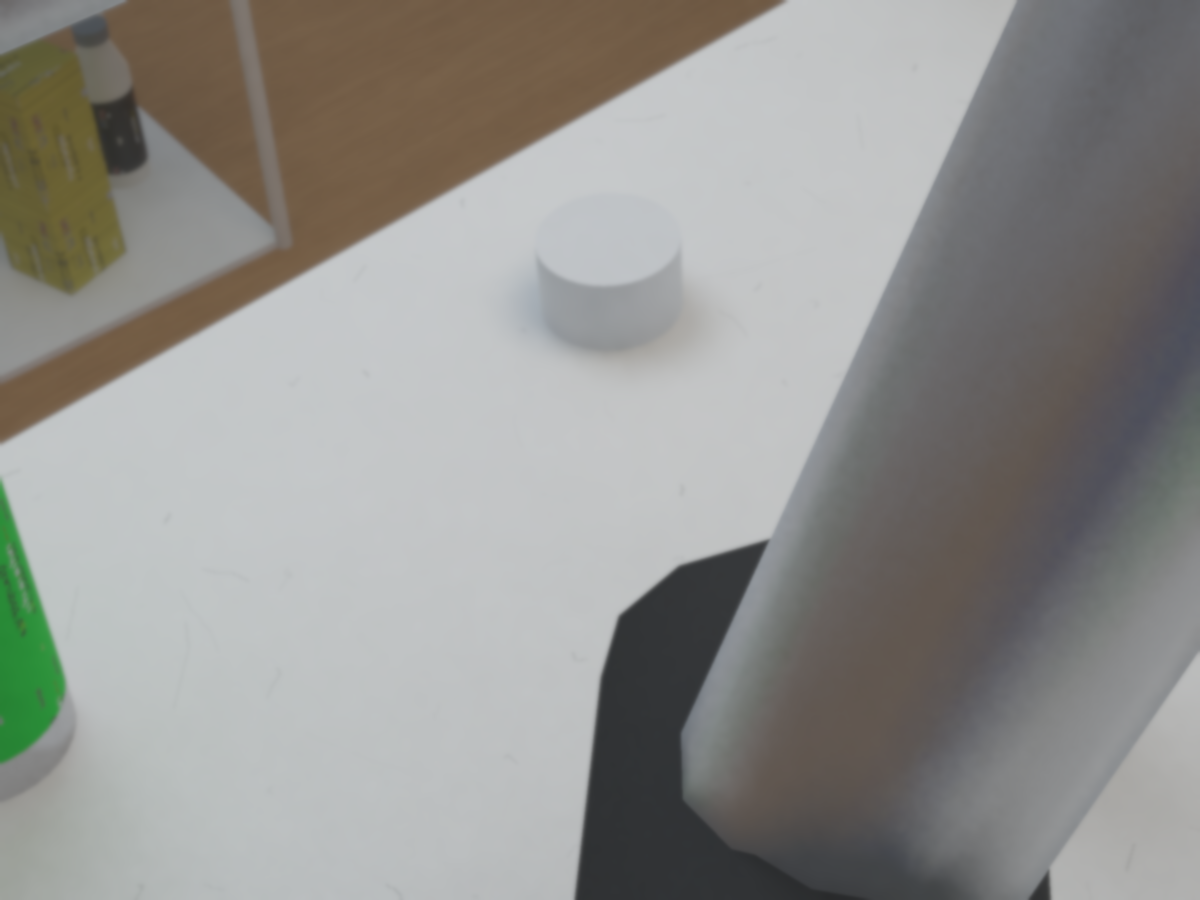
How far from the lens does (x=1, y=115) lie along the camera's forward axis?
1.819 meters

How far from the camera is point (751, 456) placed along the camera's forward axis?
0.729 m

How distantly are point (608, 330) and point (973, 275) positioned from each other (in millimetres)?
425

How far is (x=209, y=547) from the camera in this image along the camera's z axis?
712 mm

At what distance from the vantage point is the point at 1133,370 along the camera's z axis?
0.326 meters

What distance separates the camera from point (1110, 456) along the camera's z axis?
337 millimetres

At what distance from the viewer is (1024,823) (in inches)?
15.87

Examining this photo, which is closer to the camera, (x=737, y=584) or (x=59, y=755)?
(x=737, y=584)

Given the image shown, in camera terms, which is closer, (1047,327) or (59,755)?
(1047,327)

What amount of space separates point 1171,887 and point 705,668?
20.3cm

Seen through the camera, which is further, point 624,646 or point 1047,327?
point 624,646

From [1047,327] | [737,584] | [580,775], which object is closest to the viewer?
[1047,327]

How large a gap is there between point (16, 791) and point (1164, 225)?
43.0 centimetres

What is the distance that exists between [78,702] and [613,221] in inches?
9.35

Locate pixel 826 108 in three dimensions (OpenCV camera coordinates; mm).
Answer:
(84, -126, 858)

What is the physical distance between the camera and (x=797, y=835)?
41.6cm

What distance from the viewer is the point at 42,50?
183.3 cm

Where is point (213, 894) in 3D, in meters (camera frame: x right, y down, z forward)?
(-0.103, 0.119, 0.620)

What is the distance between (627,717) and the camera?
0.476m

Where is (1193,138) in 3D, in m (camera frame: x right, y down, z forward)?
(0.077, -0.040, 0.302)

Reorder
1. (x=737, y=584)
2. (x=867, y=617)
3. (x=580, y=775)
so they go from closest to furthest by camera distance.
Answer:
(x=867, y=617), (x=737, y=584), (x=580, y=775)

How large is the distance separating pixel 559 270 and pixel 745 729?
355mm

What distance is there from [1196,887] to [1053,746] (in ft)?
0.798
